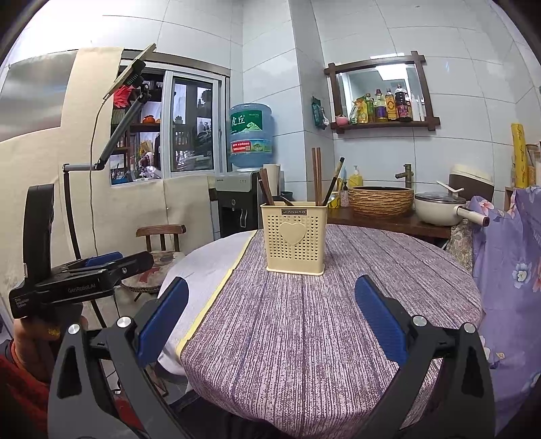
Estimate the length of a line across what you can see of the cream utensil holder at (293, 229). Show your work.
True size ≈ 13.0 cm
Edges: (264, 238), (325, 238)
Size in pixels = 325 - 264 = 61 px
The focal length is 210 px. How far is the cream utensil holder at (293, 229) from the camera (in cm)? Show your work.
Distance = focal length * true size / size in pixels = 210 * 13.0 / 61 = 44.8 cm
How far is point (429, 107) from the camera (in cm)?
85.1
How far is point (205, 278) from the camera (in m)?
0.440
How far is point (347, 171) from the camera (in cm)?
136.3
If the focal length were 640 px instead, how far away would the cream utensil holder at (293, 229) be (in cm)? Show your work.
Distance = focal length * true size / size in pixels = 640 * 13.0 / 61 = 136.4 cm
